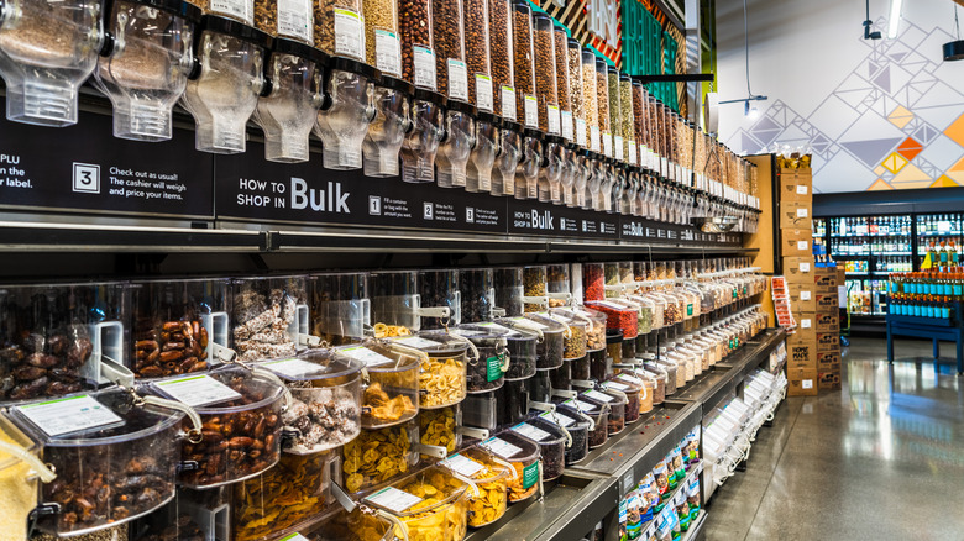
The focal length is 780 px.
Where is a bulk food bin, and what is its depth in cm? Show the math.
Location: (105, 457)
Edges: (6, 497), (199, 427)
Size in the image = sqrt((199 - 6)^2 + (497 - 427)^2) = 205 px
Actual size ≈ 29.0 cm
Distance from the camera = focal length * actual size / size in the image = 780 * 29.0 / 205 = 110.3 cm
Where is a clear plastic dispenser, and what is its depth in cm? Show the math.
Location: (225, 83)
Edges: (216, 153), (232, 20)
Size in the image = sqrt((232 - 216)^2 + (153 - 20)^2) = 134 px
Actual size ≈ 23.6 cm
Distance from the camera = focal length * actual size / size in the image = 780 * 23.6 / 134 = 137.4 cm
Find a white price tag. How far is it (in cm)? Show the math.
Location: (69, 415)
Edges: (14, 408), (122, 419)
Size in the image = sqrt((122 - 14)^2 + (419 - 408)^2) = 109 px
Actual size ≈ 15.9 cm
Distance from the camera = focal length * actual size / size in the image = 780 * 15.9 / 109 = 113.8 cm
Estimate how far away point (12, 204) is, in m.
1.25
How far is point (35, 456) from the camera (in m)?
1.03
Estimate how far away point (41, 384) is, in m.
1.23
